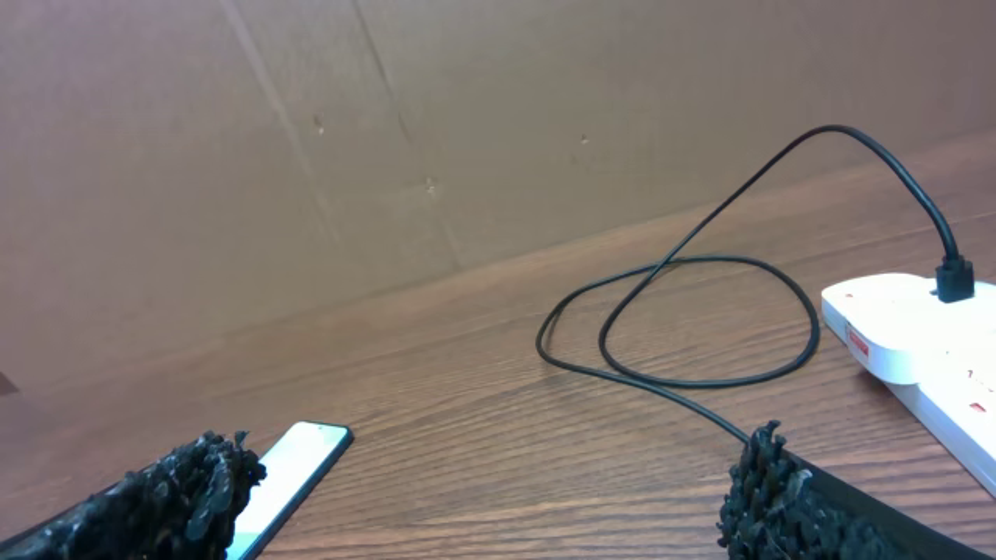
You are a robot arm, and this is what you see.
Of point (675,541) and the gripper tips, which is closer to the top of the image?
the gripper tips

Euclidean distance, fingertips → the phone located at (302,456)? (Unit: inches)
15

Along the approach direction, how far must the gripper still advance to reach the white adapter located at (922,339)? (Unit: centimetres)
14

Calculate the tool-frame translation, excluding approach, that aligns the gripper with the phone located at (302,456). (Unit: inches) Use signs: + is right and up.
[-6, -9]

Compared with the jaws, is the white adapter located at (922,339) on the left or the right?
right

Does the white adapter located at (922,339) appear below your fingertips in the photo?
no

